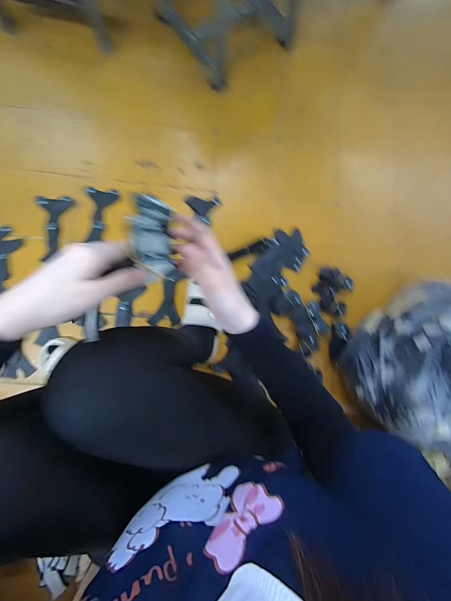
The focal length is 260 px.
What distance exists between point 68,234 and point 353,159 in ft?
3.035

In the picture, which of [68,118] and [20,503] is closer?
[20,503]

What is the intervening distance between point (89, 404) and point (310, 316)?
612 millimetres

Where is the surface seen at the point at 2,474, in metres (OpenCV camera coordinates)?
(-0.221, 0.170, 0.266)

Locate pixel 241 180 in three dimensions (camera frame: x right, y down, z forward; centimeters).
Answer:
(5.2, -38.7, 81.4)

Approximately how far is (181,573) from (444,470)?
0.656 m

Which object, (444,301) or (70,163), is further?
(70,163)

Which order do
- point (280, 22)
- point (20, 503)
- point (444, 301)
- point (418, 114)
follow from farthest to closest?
point (280, 22), point (418, 114), point (444, 301), point (20, 503)

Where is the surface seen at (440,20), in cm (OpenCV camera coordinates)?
(77.0, -100.6, 89.6)

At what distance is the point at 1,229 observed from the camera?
2.297ft

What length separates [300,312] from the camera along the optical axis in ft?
2.512

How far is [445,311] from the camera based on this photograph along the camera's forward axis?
618mm

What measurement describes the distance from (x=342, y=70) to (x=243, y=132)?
0.367m

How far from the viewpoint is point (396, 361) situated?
62.8 cm

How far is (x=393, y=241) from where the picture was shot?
807 millimetres

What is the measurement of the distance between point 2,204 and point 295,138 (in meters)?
0.983

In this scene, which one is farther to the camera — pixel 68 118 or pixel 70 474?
pixel 68 118

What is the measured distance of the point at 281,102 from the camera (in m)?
0.924

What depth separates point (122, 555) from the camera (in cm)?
26.0

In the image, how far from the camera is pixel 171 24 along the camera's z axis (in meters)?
0.791

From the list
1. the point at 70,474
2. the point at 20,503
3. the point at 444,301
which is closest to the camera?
the point at 20,503

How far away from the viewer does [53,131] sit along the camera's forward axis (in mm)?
723

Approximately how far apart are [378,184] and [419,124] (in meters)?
0.172
